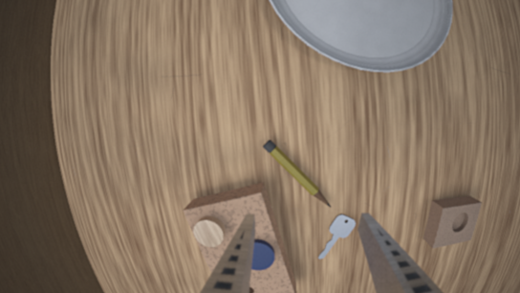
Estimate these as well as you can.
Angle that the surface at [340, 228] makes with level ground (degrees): 0 deg
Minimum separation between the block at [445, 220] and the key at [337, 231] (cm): 9.4 centimetres
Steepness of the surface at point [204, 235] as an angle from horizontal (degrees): 0 deg
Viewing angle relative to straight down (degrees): 11 deg
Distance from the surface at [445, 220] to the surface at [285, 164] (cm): 18.6 centimetres
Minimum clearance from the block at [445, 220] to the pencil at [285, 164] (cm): 12.1 centimetres
